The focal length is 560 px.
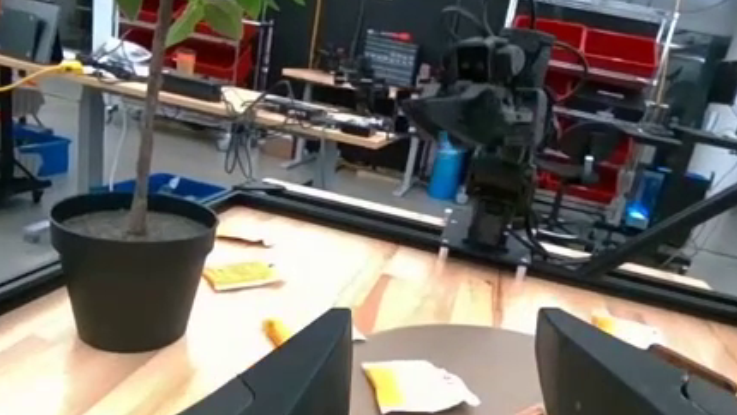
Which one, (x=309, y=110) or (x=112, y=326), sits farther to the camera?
(x=309, y=110)

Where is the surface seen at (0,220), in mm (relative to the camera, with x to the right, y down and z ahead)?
(-1728, 65, 2680)

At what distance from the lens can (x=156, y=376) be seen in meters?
0.402

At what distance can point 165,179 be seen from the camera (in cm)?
326.1

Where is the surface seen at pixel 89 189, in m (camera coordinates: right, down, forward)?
(-1.393, -0.086, 2.850)

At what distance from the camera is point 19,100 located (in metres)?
2.846

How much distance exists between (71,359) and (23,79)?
2.418m

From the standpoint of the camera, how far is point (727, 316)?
695 mm

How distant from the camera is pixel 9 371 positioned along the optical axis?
381 mm

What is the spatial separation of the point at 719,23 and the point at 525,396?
484.6 centimetres

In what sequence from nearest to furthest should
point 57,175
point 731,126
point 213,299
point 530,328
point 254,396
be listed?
point 254,396
point 213,299
point 530,328
point 57,175
point 731,126

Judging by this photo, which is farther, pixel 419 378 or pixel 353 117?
pixel 353 117

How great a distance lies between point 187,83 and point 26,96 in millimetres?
1143

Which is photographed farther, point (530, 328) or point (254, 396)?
point (530, 328)

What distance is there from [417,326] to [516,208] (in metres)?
0.279

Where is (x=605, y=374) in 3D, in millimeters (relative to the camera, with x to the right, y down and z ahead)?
(33, 23, 74)

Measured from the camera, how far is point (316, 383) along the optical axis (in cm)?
7.6

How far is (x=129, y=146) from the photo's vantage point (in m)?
3.702

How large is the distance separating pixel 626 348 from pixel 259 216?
73.1 cm

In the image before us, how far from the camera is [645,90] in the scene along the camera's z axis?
3.993 metres

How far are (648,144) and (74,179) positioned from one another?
3.578 metres

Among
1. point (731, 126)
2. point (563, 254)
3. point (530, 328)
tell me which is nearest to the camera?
point (530, 328)

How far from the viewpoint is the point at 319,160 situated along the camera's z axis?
2.367m
